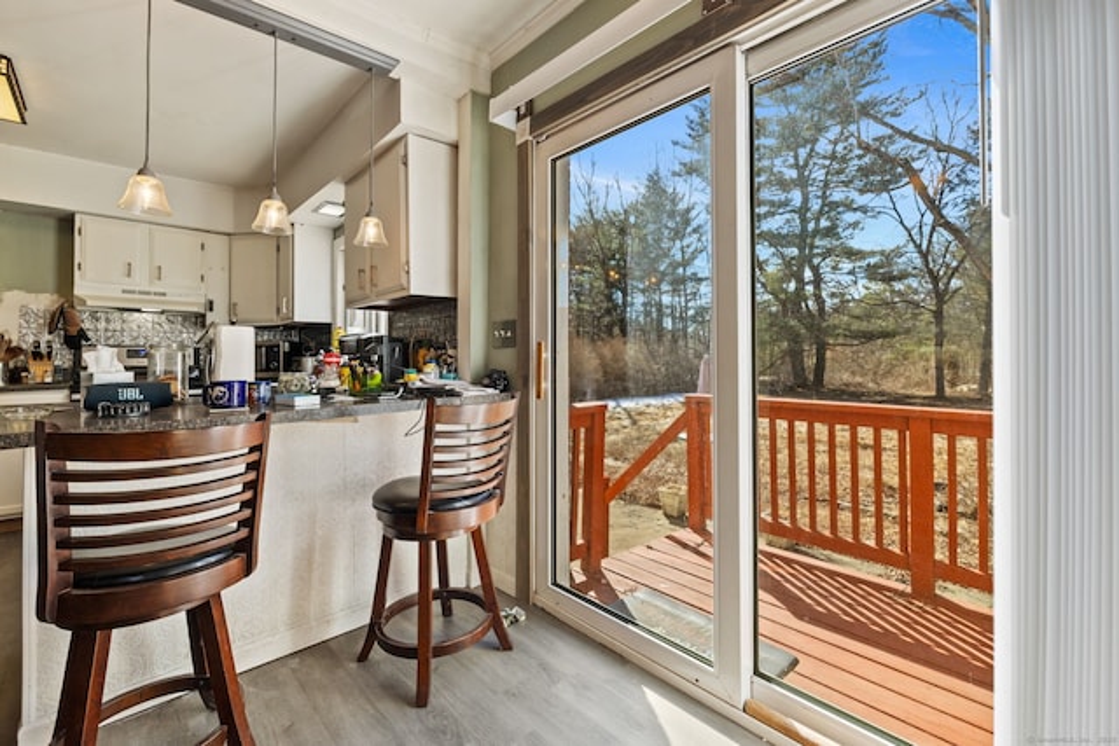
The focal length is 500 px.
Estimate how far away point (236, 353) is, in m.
1.931
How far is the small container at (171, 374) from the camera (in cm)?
190.2
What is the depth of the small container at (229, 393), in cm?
164.5
